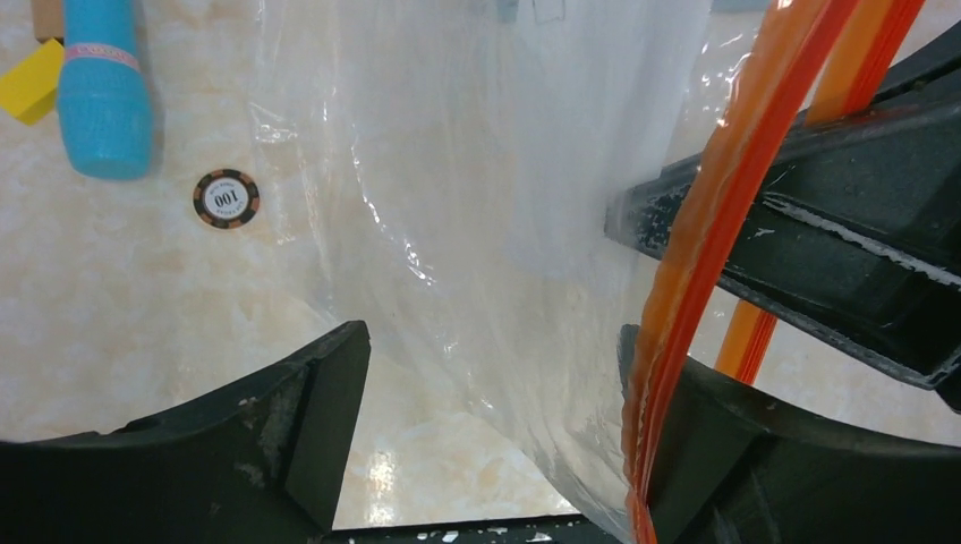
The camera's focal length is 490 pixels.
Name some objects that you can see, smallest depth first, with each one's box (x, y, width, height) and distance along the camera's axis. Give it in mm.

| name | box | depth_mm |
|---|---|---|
| blue bottle | [57, 0, 96, 180] | 272 |
| yellow block | [0, 40, 65, 85] | 292 |
| black poker chip | [193, 169, 67, 60] | 318 |

